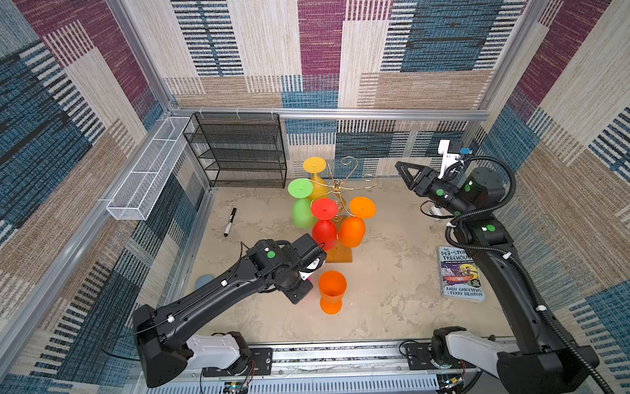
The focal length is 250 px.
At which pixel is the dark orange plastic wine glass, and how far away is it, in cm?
(332, 285), 79.6 cm
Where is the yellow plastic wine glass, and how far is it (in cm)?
(315, 165), 80.2 cm
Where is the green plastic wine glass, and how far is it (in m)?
(300, 188), 0.742 m
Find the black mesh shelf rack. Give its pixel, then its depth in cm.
(221, 142), 109.1 cm
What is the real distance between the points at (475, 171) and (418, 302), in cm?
54.9
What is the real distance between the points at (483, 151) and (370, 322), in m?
0.795
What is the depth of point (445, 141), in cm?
57.7
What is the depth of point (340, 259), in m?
0.951
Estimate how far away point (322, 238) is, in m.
0.749
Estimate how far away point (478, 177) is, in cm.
48.9
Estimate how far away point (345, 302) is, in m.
0.863
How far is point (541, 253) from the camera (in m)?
0.744
